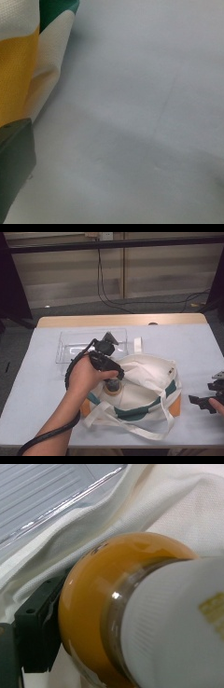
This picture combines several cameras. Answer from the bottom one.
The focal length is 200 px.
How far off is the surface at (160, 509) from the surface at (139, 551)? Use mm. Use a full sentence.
From the surface at (139, 551) to the surface at (160, 509) it is 55 mm.
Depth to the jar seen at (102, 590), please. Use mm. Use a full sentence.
From the lens, the jar seen at (102, 590) is about 77 mm away.
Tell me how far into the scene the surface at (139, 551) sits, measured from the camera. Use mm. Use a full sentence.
The surface at (139, 551) sits 81 mm from the camera.
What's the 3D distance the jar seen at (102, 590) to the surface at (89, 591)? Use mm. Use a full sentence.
The estimated distance from the surface at (89, 591) to the jar seen at (102, 590) is 5 mm.
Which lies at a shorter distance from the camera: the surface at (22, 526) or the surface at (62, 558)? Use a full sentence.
For the surface at (22, 526) versus the surface at (62, 558), closer to the camera is the surface at (62, 558).
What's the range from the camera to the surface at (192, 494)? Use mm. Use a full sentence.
Relative to the camera, the surface at (192, 494) sits at a depth of 127 mm.
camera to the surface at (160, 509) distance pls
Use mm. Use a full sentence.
As far as I can tell, the surface at (160, 509) is 123 mm from the camera.
